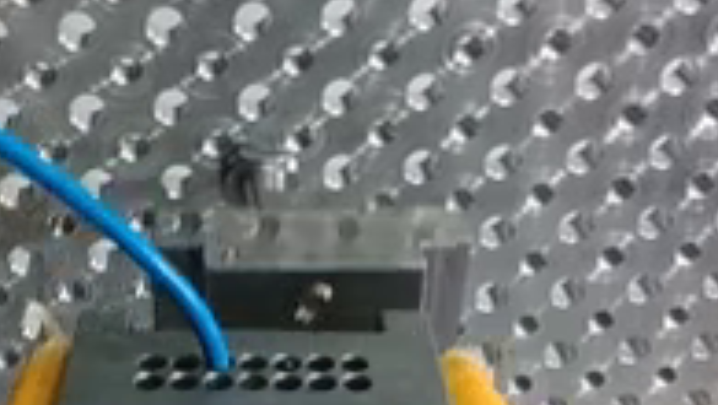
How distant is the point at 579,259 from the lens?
0.296 metres

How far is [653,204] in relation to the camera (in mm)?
291

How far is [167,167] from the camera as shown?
267 millimetres

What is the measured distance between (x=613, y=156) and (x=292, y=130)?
80mm

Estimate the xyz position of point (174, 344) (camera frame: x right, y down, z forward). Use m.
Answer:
(-0.021, 0.016, 0.125)

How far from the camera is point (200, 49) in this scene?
0.832ft

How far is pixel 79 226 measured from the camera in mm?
271

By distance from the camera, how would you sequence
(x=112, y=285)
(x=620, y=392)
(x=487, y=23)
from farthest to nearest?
(x=620, y=392)
(x=112, y=285)
(x=487, y=23)

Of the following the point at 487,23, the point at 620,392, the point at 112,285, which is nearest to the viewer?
the point at 487,23

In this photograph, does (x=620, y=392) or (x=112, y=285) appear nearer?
(x=112, y=285)

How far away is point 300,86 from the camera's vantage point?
0.858ft

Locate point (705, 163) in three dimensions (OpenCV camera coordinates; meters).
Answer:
(0.085, -0.009, 0.287)

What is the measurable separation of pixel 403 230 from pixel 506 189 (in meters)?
0.141

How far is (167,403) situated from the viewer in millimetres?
115

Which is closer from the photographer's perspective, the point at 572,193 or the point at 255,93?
the point at 255,93

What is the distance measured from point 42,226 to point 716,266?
0.575ft

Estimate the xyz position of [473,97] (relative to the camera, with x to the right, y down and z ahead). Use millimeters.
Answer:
(27, -25, 269)

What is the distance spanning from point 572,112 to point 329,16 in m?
0.065

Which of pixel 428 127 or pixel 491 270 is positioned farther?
pixel 491 270

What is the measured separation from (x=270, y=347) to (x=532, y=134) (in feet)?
0.538

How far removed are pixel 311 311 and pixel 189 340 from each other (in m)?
0.022

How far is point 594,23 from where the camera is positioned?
10.40 inches

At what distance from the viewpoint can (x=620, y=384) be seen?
319 mm
